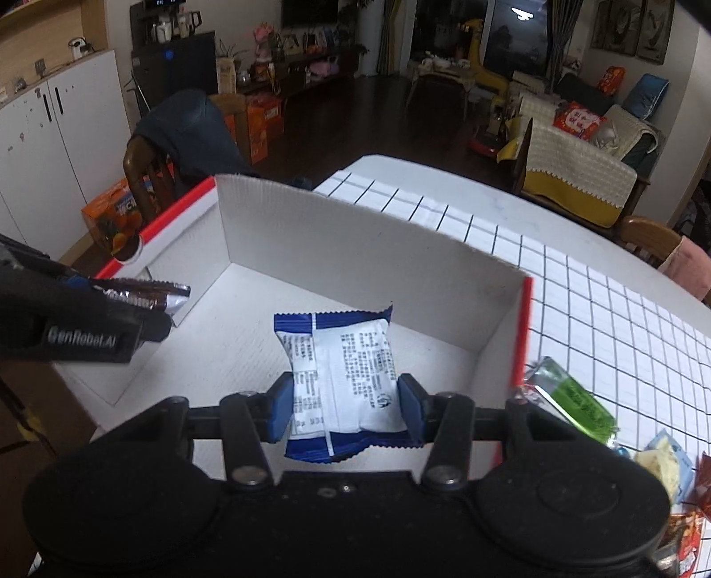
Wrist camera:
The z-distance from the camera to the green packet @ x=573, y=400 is 0.241 metres.
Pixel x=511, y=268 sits 0.211 metres from the camera.
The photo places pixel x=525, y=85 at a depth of 3.155 metres.
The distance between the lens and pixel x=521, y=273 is 0.208 metres.
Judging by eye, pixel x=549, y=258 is 0.393 metres from the camera.
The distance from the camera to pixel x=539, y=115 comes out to 1.840 metres.
